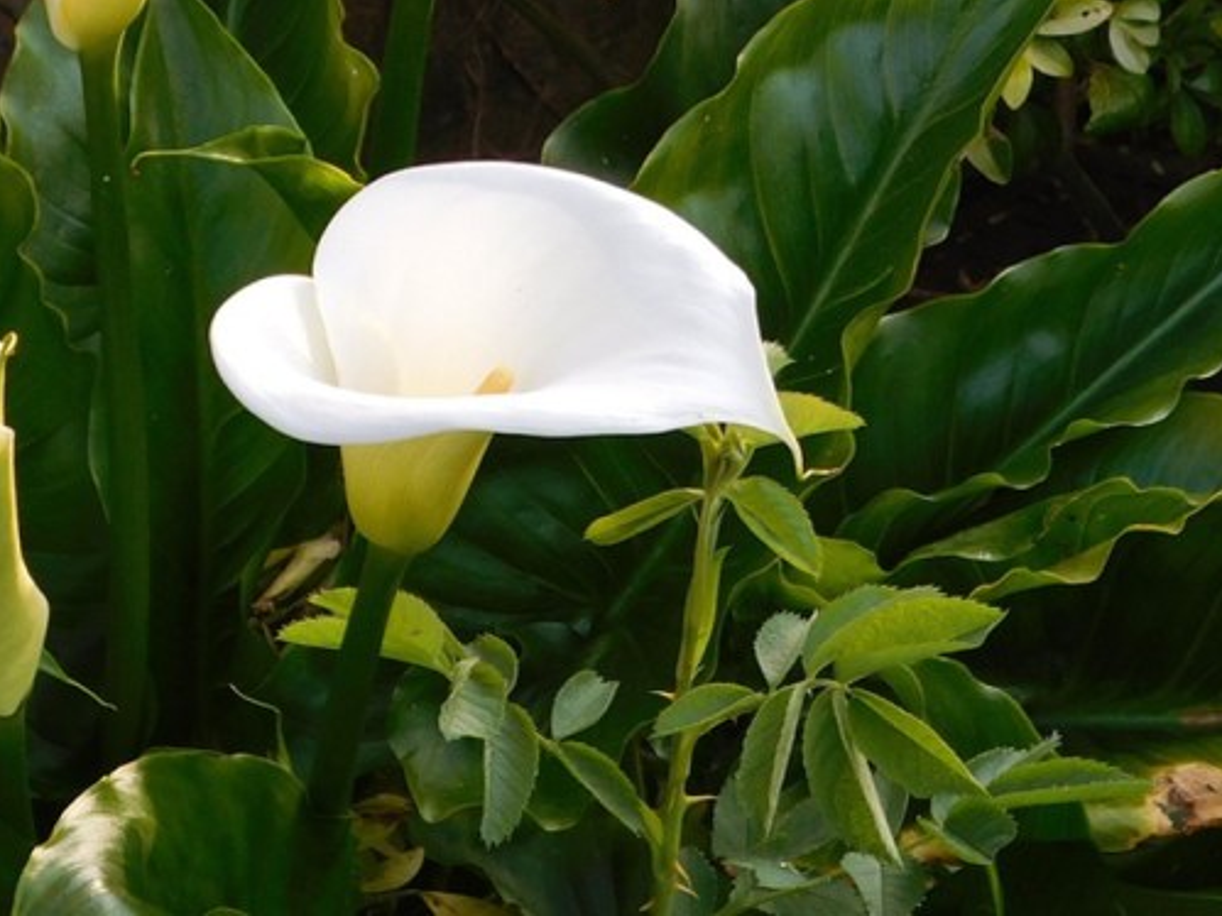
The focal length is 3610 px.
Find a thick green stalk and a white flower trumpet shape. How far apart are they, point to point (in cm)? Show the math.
Thick green stalk: pixel (121, 410), depth ≈ 91.7 cm
White flower trumpet shape: pixel (491, 334), depth ≈ 78.9 cm
Difference in the image plane ≈ 11.3 cm
Depth difference = 91.7 - 78.9 = 12.8 cm
Total distance = sqrt(difference in the image plane^2 + depth difference^2) = sqrt(11.3^2 + 12.8^2) = 17.1 cm
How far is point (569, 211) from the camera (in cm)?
77.8
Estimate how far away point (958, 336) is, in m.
1.064
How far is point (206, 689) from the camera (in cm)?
103.9
